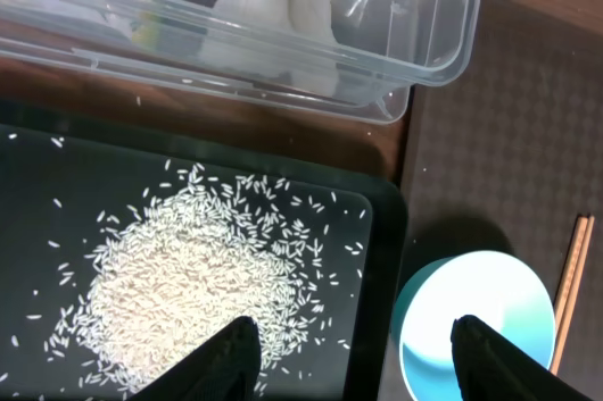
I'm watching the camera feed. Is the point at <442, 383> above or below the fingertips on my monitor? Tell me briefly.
In the image, the point at <442, 383> is below the fingertips.

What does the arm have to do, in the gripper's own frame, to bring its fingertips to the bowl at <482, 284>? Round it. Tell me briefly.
Shift 10 centimeters right, 11 centimeters down and 15 centimeters forward.

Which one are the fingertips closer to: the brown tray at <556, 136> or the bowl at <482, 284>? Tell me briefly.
closer: the bowl

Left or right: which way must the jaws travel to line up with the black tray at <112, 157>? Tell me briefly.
Left, judging by the image.

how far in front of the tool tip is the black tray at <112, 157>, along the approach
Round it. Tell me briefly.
Around 15 centimeters forward.

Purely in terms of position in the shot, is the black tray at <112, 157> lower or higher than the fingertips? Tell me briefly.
In the shot, the black tray at <112, 157> appears higher than the fingertips.

